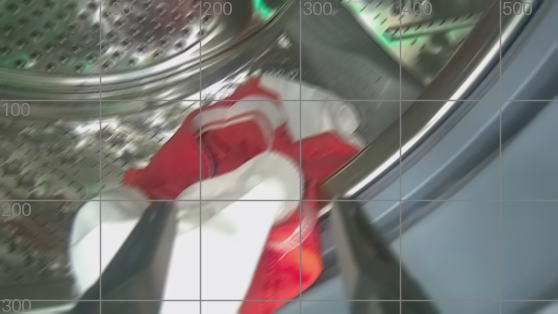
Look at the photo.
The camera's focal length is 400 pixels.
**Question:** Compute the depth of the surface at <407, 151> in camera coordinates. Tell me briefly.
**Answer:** Close to 193 millimeters.

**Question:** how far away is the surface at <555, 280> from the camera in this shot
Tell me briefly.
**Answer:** About 138 millimeters.

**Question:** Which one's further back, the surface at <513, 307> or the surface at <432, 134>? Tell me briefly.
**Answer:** The surface at <432, 134> is further away.

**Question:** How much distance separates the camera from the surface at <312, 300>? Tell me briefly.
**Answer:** 196 millimeters, roughly.

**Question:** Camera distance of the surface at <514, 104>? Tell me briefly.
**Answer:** Around 159 millimeters.

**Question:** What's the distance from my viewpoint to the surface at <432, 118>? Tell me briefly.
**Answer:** 186 millimeters or so.

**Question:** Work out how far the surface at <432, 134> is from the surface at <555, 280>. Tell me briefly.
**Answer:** approx 75 millimeters

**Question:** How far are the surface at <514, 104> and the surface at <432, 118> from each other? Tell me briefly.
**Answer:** Around 35 millimeters.

